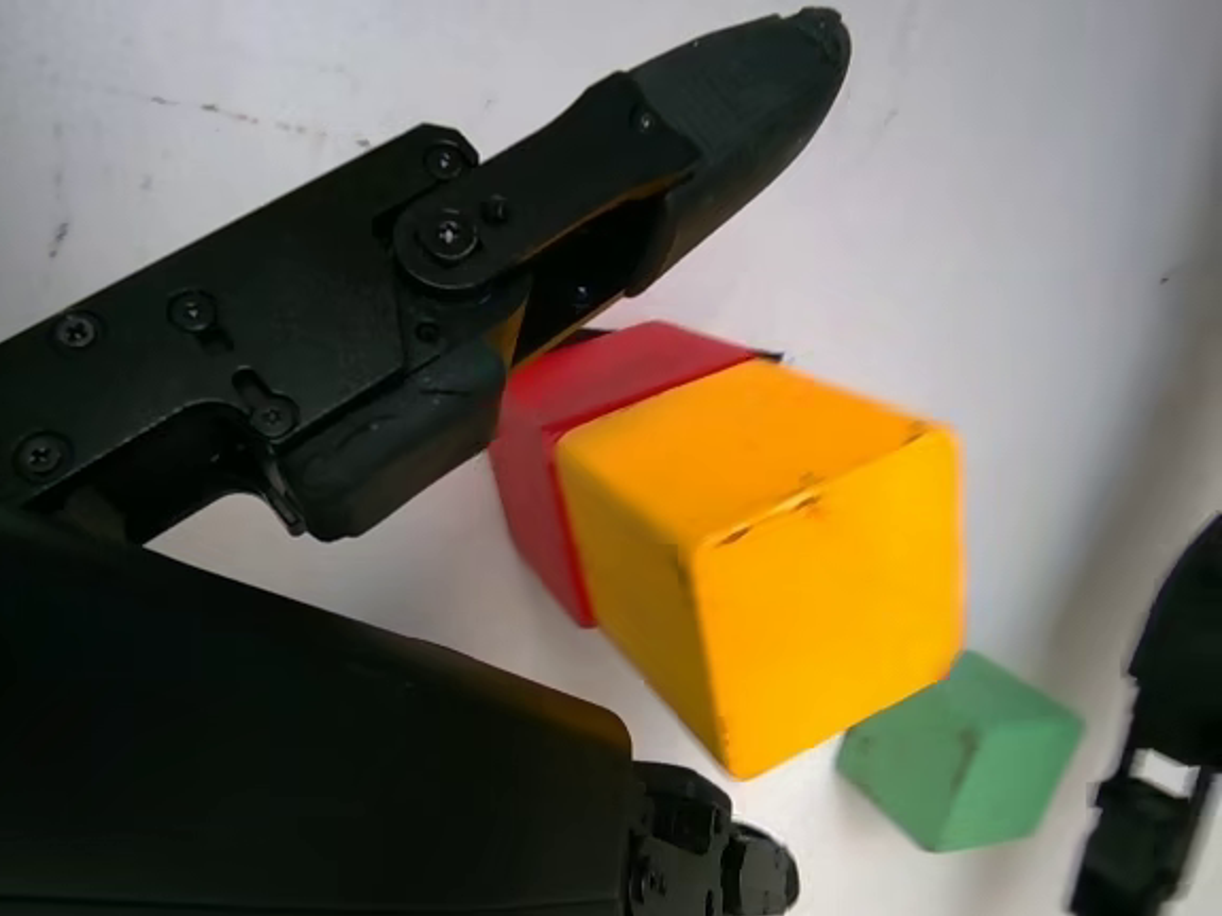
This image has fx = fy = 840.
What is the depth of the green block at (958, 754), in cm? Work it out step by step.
True size ≈ 6.2 cm
Endpoints: (907, 831), (1012, 674)
Size in pixels = sqrt((1012 - 907)^2 + (831 - 674)^2) = 189 px
Distance from the camera = focal length * true size / size in pixels = 840 * 6.2 / 189 = 27.6 cm
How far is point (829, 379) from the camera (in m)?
0.23
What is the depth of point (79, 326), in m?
0.07
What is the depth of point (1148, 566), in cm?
32.8
